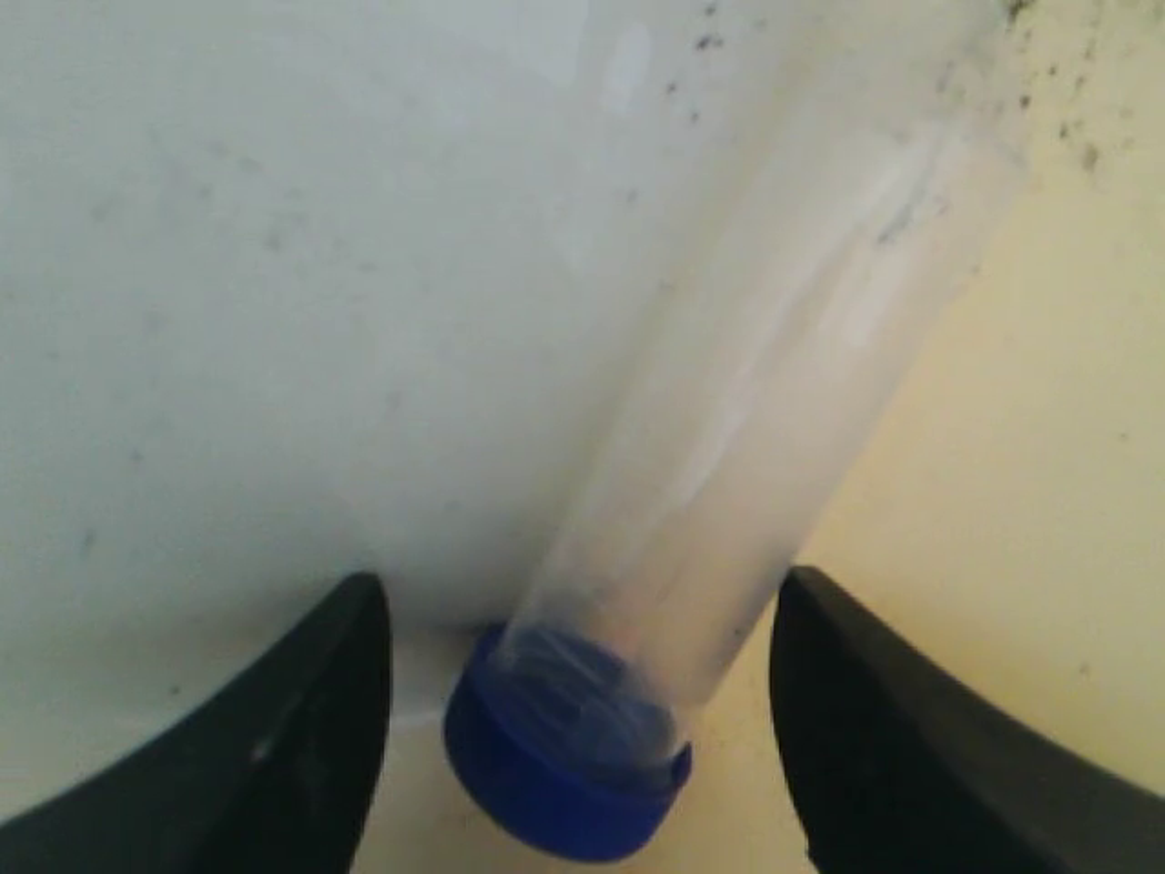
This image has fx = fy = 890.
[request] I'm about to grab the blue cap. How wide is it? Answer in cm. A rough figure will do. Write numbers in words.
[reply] Three centimetres
